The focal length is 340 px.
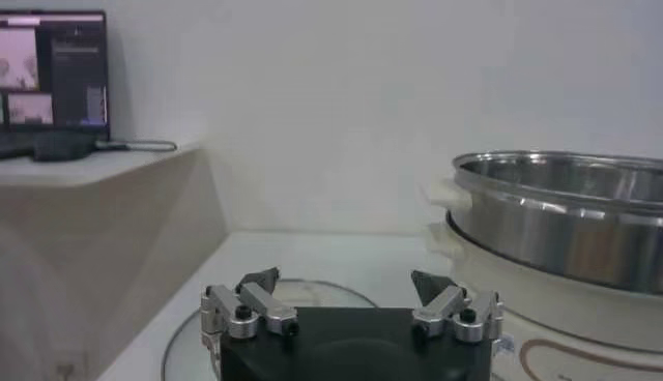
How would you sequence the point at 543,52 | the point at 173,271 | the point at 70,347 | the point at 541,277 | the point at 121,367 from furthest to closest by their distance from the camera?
1. the point at 70,347
2. the point at 173,271
3. the point at 543,52
4. the point at 121,367
5. the point at 541,277

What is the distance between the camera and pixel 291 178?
0.717 m

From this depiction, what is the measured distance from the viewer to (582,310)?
28.8cm

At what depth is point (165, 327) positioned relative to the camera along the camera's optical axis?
0.460m

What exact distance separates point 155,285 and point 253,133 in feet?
1.405

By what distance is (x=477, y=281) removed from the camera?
36.6cm

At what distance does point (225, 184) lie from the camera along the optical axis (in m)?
0.729

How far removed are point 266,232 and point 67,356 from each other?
612 mm

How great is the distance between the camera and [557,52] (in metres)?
0.637

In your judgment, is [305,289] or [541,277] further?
[305,289]

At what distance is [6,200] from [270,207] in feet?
1.997

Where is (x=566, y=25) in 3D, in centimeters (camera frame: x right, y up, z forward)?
(43.4, 31.6, 62.6)

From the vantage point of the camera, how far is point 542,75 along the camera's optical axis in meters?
0.646

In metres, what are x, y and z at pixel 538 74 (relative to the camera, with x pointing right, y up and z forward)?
(0.394, 0.233, 0.646)

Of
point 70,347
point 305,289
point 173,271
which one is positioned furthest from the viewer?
point 70,347

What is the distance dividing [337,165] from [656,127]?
61.9 centimetres

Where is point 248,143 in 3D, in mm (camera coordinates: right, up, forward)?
(-173, 109, 708)

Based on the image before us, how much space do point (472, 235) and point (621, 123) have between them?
0.533 meters

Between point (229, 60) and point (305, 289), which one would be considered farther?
point (229, 60)

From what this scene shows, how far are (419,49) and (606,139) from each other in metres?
0.408

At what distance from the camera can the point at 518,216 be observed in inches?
12.24

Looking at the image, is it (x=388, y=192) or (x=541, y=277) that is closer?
(x=541, y=277)

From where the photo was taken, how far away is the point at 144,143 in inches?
25.34
